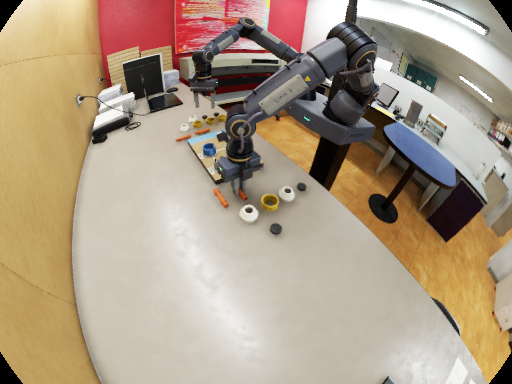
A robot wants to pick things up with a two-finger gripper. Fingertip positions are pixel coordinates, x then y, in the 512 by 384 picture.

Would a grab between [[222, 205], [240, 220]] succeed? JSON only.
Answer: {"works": false, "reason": "finger_hits_object"}

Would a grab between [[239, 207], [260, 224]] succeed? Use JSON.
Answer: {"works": true}

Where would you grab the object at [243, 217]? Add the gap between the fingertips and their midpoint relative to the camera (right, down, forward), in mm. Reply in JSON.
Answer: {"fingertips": [[236, 215], [261, 217]], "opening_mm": 69, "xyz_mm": [-20, 67, 499]}

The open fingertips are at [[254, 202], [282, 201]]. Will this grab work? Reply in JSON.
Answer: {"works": true}

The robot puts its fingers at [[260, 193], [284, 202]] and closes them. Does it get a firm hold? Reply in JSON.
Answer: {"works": false, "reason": "slips"}

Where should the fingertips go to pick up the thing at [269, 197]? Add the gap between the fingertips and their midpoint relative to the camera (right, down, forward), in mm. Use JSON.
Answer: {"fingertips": [[257, 202], [280, 207]], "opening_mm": 70, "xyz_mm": [39, 38, 534]}

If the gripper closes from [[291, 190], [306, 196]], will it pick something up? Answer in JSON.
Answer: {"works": false, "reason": "misses"}

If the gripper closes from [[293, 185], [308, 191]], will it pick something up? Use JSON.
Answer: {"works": true}

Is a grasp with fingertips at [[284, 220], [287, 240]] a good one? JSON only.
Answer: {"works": false, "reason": "misses"}

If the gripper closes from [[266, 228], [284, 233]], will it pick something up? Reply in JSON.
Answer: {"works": true}

